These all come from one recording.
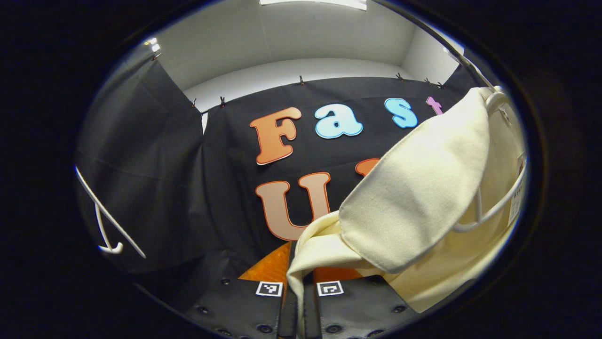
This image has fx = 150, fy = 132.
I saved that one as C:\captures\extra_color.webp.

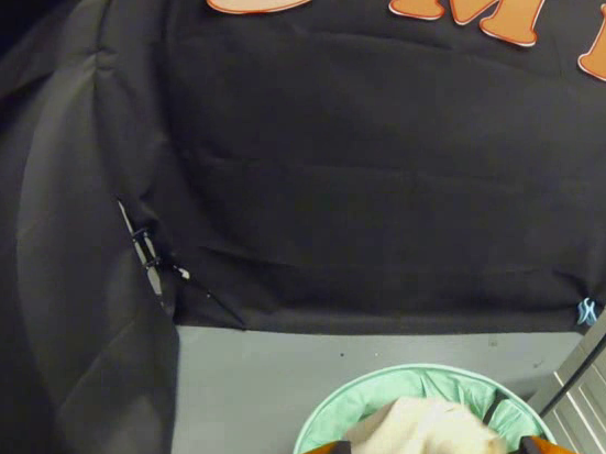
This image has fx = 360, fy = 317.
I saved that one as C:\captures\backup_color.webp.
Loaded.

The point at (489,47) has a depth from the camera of 58.5cm.
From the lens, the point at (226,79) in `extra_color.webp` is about 120.2cm away.
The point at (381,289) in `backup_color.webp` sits 100.7cm from the camera.
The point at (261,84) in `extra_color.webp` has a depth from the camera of 115.1cm.
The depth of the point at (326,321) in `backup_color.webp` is 109.7cm.
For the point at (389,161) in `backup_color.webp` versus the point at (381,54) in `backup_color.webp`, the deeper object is the point at (389,161) in `backup_color.webp`.
